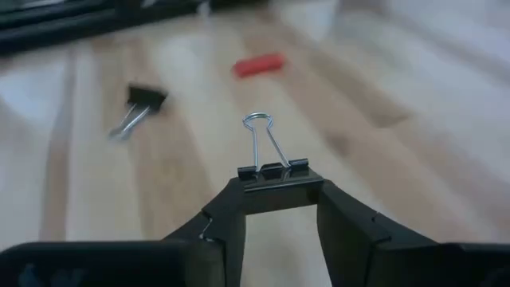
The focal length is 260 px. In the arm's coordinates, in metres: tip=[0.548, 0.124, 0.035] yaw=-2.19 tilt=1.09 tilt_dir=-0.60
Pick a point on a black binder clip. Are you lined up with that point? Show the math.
Black binder clip: pixel (272, 171)
Going straight down, the gripper lands at: (280, 189)
Gap right in the picture ≈ -0.003 m
Gap up in the picture ≈ 0.006 m
Picture right, in the arm's axes = (cos(yaw), sin(yaw)) = (cos(-2.19), sin(-2.19)) = (-0.580, -0.814)
Picture up, in the arm's axes = (-sin(yaw), cos(yaw)) = (0.814, -0.580)
Move = gap right * picture right + gap up * picture up = -0.003 * (-0.580, -0.814) + 0.006 * (0.814, -0.580) = (0.007, -0.001) m
Target = tip + move = (0.548, 0.124) + (0.007, -0.001) = (0.555, 0.123) m
Distance to move = sqrt(0.007^2 + (-0.001)^2) = 0.007 m
Lined up (within 0.02 m)? 0.007 < 0.02, so yes
